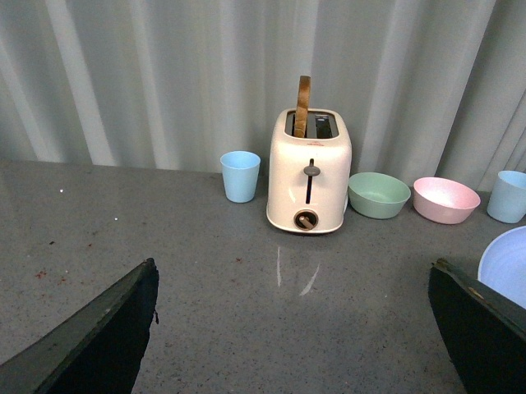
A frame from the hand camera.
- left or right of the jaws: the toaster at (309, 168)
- right
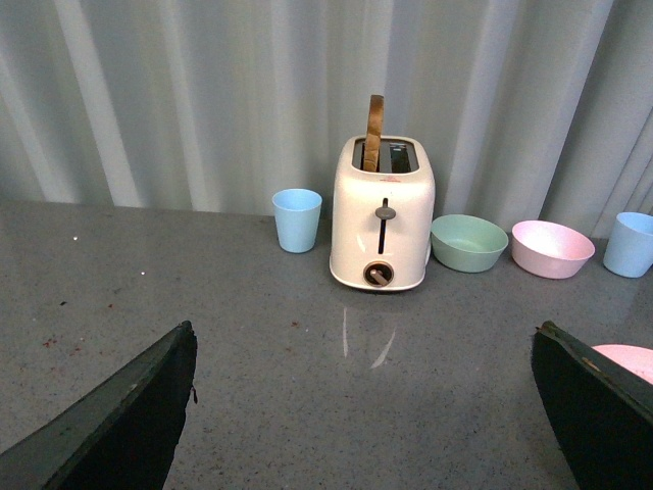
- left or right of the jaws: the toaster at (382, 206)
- right
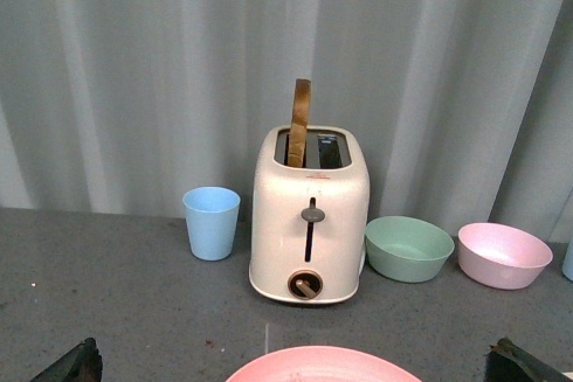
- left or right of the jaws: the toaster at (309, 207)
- right
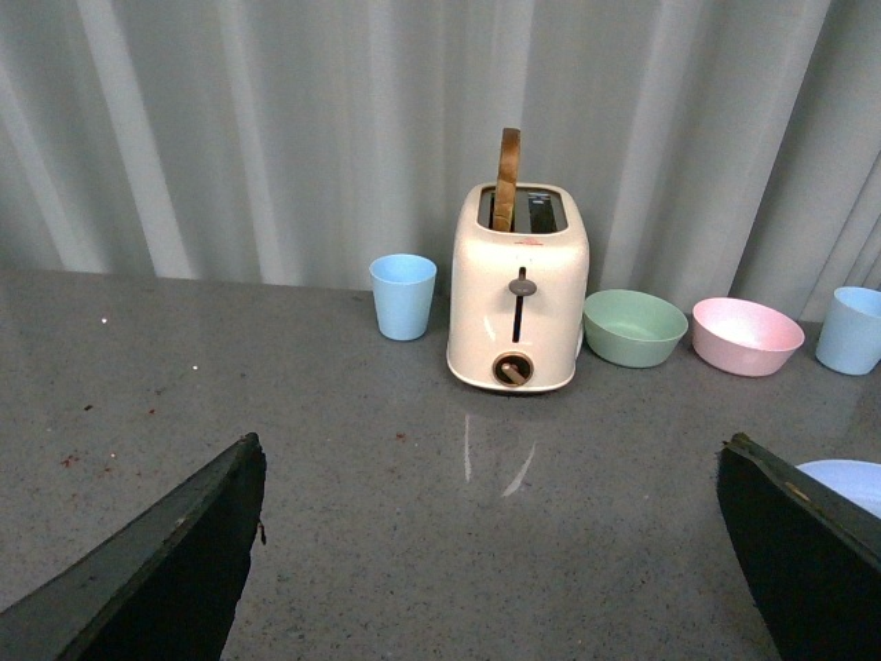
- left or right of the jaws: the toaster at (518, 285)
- right
